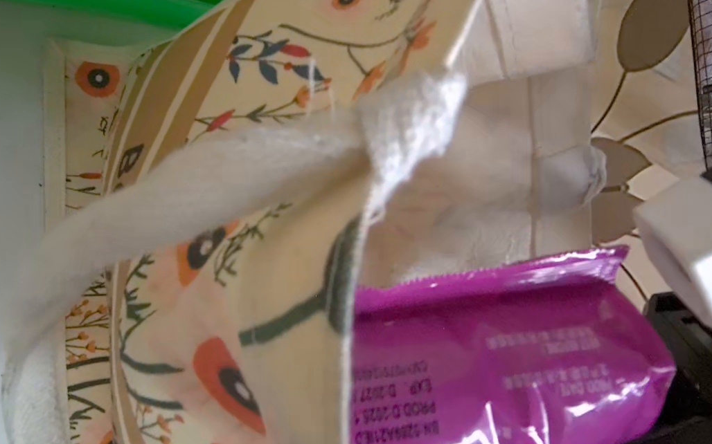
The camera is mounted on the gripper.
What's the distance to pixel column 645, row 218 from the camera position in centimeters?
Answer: About 14.6 centimetres.
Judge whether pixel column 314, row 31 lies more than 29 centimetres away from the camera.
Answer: Nope.
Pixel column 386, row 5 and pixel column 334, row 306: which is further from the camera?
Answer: Pixel column 386, row 5.
